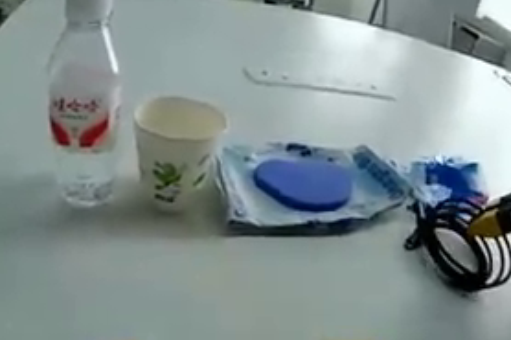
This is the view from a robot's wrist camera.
Question: To tow the blue disc farther from the paper cup, which way should the robot drag it, right or left?
Answer: Right

Question: Would panning the wrist camera slightly left bring the paper cup nearer the image centre?
Answer: Yes

